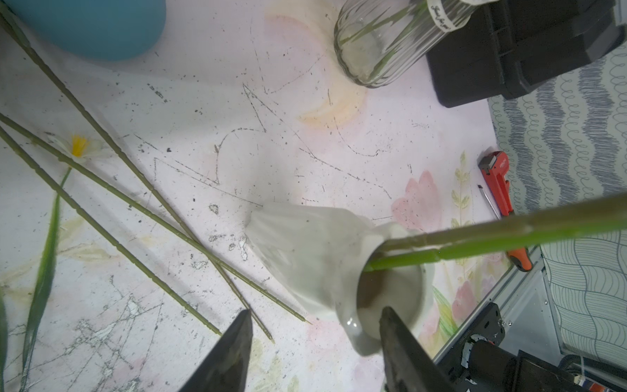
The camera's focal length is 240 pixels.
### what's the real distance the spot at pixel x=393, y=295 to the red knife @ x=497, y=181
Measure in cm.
Approx. 44.7 cm

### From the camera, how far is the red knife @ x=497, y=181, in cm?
Approx. 43.5 cm

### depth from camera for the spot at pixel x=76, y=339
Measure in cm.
Approx. 19.0 cm

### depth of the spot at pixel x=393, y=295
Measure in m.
Approx. 0.115 m

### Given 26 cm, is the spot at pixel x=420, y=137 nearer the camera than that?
No

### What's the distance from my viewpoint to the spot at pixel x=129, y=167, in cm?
Approx. 20.1 cm

